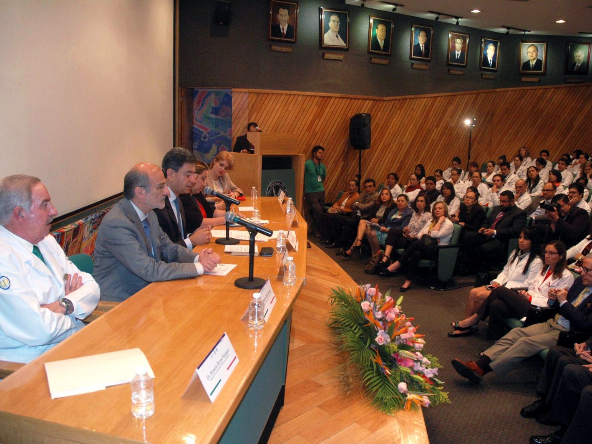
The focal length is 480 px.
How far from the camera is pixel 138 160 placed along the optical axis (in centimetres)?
515

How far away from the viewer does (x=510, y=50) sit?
11518mm

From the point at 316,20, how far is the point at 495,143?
15.8 ft

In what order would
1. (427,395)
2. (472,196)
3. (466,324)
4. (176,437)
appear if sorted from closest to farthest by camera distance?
(176,437) < (427,395) < (466,324) < (472,196)

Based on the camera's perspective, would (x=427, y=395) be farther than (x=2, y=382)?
Yes

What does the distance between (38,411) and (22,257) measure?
89cm

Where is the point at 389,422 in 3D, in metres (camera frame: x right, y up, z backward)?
(0.50, -1.07, -2.53)

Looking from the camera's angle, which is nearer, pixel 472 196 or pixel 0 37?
pixel 0 37

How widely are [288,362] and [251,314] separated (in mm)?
1307

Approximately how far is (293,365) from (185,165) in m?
1.52

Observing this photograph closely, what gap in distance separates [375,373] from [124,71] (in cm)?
353

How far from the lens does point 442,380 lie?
3467 millimetres

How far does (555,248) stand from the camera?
3.66m

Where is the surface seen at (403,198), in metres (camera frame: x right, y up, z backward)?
(1.41, 0.30, -6.17)

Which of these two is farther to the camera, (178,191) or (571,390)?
(178,191)

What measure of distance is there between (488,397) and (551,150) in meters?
9.44

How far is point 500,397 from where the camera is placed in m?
3.26

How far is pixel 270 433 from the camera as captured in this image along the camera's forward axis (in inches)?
94.3

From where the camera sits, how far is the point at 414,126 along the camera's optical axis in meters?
9.64

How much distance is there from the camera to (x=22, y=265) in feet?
6.46

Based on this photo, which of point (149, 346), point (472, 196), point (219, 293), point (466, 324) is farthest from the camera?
point (472, 196)

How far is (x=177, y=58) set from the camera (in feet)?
22.3

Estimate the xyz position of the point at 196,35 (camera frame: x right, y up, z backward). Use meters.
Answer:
(-1.73, 3.24, -8.33)
